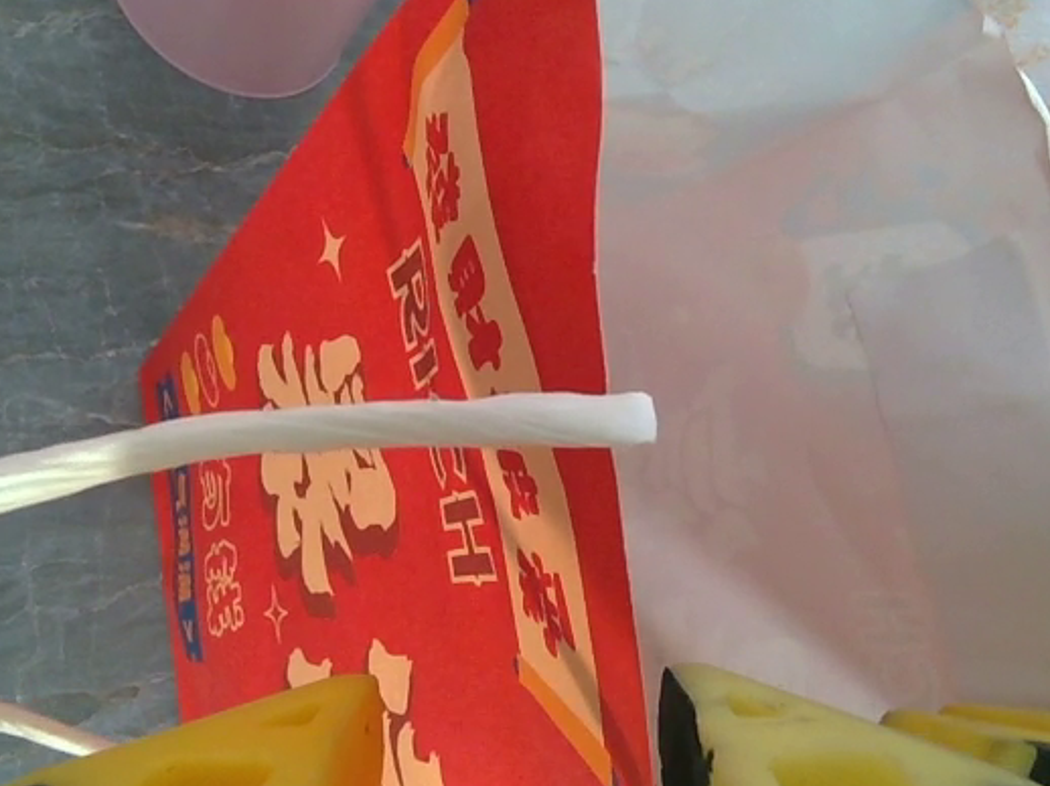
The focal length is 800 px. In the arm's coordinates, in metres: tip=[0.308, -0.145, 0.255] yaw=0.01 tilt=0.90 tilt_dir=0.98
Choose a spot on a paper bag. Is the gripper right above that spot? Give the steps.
Paper bag: at (467, 169)
Going straight down, the gripper lands at: (138, 647)
Gap right in the picture ≈ -0.007 m, ignoring height (the point only appears right of the landing spot because of the viewpoint)
Gap up in the picture ≈ 0.068 m
Picture right, in the arm's axes = (cos(yaw), sin(yaw)) = (cos(0.01), sin(0.01)) = (1.000, 0.010)
Picture up, in the arm's axes = (-sin(yaw), cos(yaw)) = (-0.010, 1.000)
Move = gap right * picture right + gap up * picture up = -0.007 * (1.000, 0.010) + 0.068 * (-0.010, 1.000) = (-0.008, 0.068) m
Target = tip + move = (0.308, -0.145) + (-0.008, 0.068) = (0.300, -0.077) m
Length of the move = sqrt((-0.008)^2 + 0.068^2) = 0.068 m
Lined up (within 0.02 m)? 0.068 >= 0.02, so no
